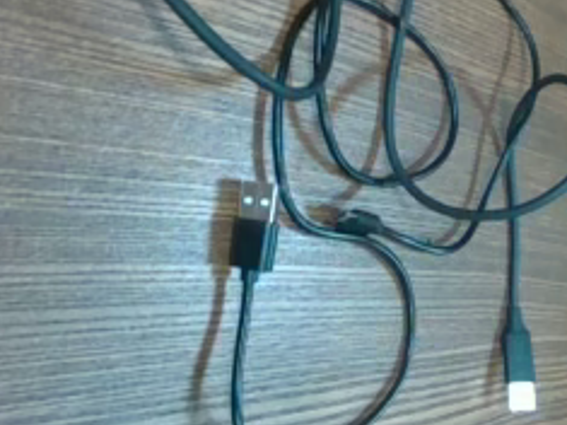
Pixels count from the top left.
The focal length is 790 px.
Measured from the camera, the closer of point (39, 315) and point (524, 387) is point (39, 315).
Point (471, 334) lies at roughly 35.9 centimeters from the camera.
As the crow flies, point (39, 315) to point (539, 324) is 27.2 centimeters.
Of point (213, 252) and point (392, 160), the one sitting further away is point (392, 160).
